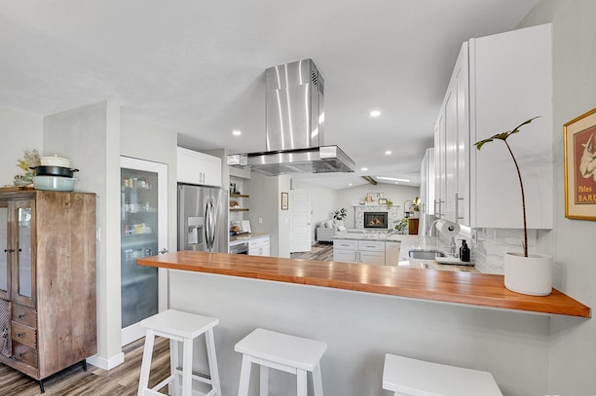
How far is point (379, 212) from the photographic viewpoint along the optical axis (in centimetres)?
1250

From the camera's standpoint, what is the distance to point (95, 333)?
2.52 metres

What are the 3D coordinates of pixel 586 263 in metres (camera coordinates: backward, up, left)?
(-0.96, -0.23, -1.02)

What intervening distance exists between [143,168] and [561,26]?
345 centimetres

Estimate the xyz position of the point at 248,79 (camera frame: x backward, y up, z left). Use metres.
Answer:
(-2.08, 0.91, 0.38)

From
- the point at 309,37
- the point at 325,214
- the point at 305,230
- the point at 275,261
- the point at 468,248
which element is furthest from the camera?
the point at 325,214

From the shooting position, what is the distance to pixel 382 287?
1.25 metres

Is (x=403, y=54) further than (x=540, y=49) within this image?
Yes

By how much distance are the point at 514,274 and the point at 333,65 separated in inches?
62.8

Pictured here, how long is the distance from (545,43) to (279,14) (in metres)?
1.23

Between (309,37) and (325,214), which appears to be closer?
(309,37)

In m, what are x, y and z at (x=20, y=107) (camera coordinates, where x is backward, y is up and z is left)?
(-2.66, 0.89, 2.73)

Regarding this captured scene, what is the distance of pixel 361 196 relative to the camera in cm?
1289

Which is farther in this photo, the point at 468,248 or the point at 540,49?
the point at 468,248

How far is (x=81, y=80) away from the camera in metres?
2.10

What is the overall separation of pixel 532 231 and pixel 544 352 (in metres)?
0.56

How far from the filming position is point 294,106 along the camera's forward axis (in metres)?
1.97

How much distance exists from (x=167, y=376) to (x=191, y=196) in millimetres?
2150

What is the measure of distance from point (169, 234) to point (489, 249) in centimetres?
331

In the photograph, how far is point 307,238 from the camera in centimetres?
884

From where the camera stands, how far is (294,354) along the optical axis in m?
1.32

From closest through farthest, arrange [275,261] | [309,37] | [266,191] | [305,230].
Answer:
[309,37], [275,261], [266,191], [305,230]

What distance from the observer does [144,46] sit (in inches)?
64.8
